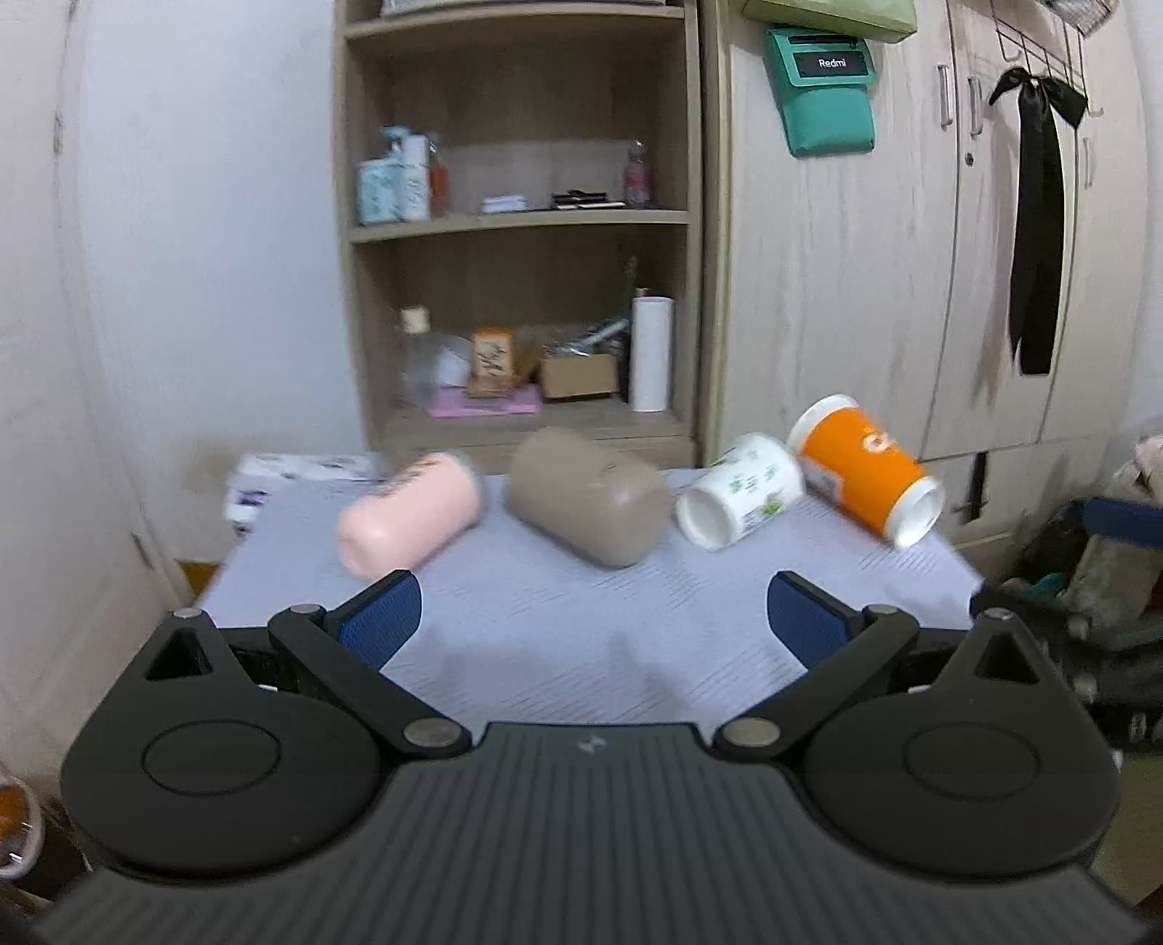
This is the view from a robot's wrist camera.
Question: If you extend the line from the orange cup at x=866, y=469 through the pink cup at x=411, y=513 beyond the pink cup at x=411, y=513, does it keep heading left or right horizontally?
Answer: Left

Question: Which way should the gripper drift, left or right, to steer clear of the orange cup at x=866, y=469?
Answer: Left

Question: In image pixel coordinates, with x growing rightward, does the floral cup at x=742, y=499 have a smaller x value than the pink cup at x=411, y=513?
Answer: No

